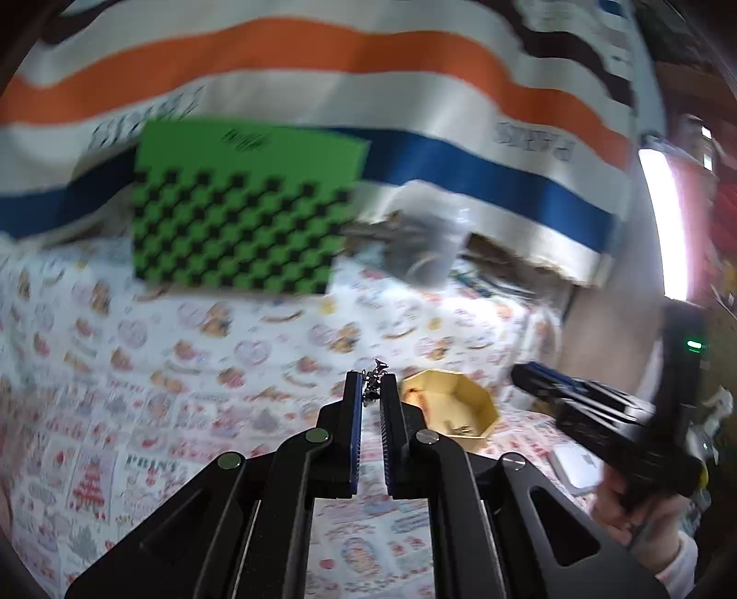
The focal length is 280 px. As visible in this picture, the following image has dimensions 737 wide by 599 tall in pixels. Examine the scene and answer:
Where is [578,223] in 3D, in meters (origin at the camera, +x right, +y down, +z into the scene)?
(0.291, -0.116, 0.296)

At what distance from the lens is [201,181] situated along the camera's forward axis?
16.1 cm

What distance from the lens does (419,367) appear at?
1.167 feet

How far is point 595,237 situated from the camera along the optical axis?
0.988 feet

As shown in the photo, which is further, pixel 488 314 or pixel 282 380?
pixel 488 314

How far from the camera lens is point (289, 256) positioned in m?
0.214

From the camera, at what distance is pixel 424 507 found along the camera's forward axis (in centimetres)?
21.0

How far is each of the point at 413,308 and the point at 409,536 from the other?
0.758 ft

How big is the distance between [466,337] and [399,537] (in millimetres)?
254

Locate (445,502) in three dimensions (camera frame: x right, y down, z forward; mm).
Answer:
(17, 43, 50)

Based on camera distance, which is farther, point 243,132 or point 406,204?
point 406,204

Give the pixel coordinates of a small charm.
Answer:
(376,376)

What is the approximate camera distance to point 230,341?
9.96 inches

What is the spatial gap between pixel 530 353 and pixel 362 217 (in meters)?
0.373

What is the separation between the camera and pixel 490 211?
0.368 meters

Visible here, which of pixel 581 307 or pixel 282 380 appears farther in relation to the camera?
pixel 581 307

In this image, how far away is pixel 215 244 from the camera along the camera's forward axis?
0.188m

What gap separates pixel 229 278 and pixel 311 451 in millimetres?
177
